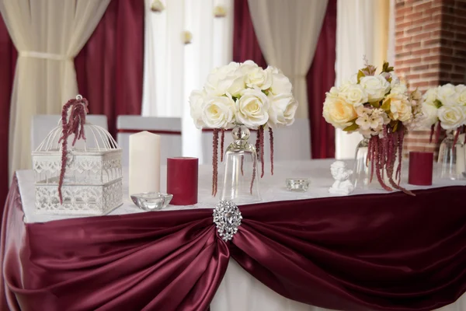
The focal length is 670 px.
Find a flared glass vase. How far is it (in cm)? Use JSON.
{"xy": [241, 169], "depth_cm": 177.7}
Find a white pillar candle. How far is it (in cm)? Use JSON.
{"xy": [144, 162], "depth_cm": 170.4}
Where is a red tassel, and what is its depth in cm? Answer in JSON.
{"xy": [70, 130], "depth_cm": 153.8}
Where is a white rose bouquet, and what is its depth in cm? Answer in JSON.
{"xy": [244, 104], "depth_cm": 167.9}
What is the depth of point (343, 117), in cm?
194.4
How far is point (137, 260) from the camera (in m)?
1.527
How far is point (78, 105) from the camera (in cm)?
157.1
